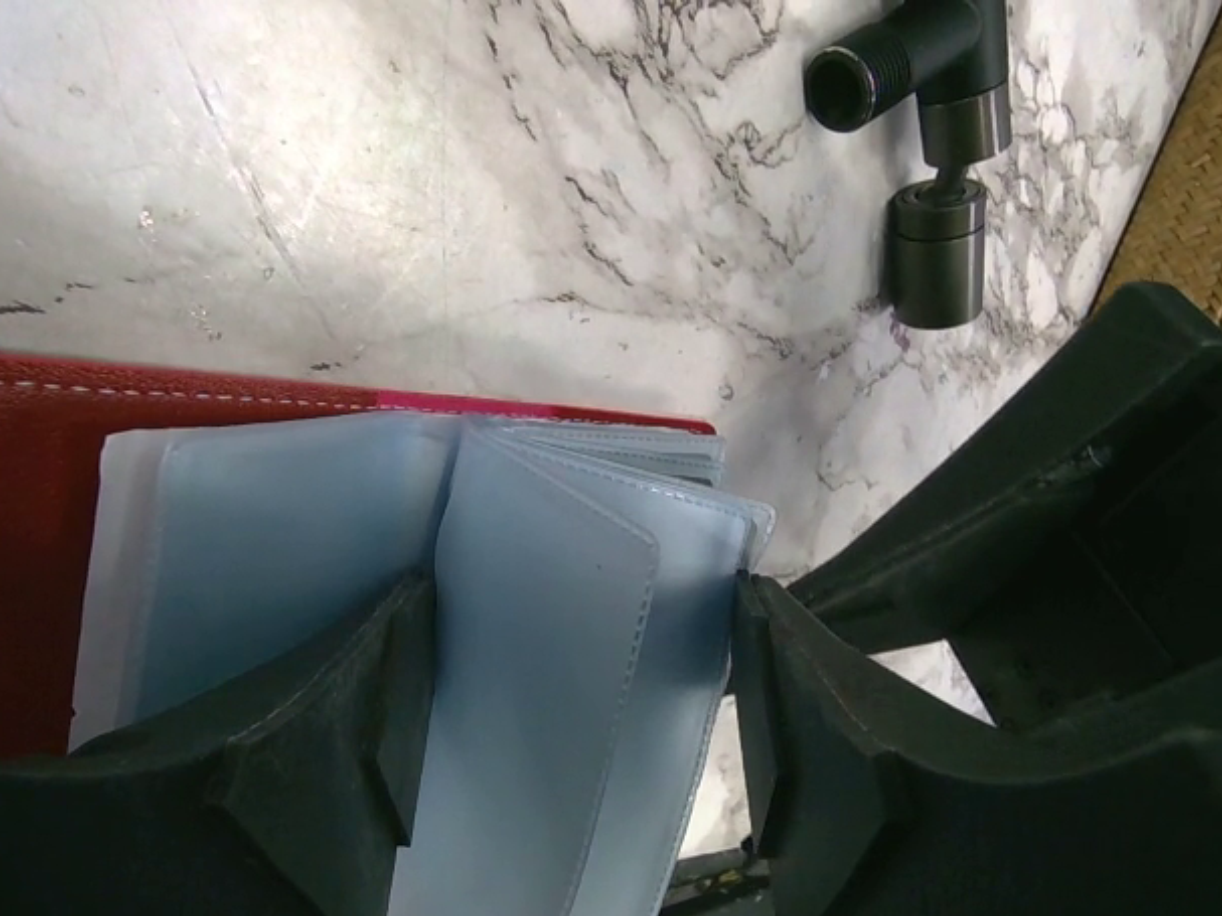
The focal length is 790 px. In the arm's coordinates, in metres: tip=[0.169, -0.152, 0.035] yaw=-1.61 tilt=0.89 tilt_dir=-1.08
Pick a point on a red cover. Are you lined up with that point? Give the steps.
Red cover: at (43, 413)
Spot straight below the gripper: (585, 592)
Error right in the picture: about -0.068 m
Error up in the picture: about 0.048 m
Picture right, in the arm's axes = (cos(yaw), sin(yaw)) = (cos(-1.61), sin(-1.61)) = (-0.039, -0.999)
Picture up, in the arm's axes = (-sin(yaw), cos(yaw)) = (0.999, -0.039)
Move = error right * picture right + error up * picture up = -0.068 * (-0.039, -0.999) + 0.048 * (0.999, -0.039) = (0.051, 0.066) m
New position = tip + move = (0.169, -0.152) + (0.051, 0.066) = (0.220, -0.086) m
Length of the move = sqrt(0.051^2 + 0.066^2) = 0.083 m
Lined up (within 0.02 m)? 0.083 >= 0.02, so no
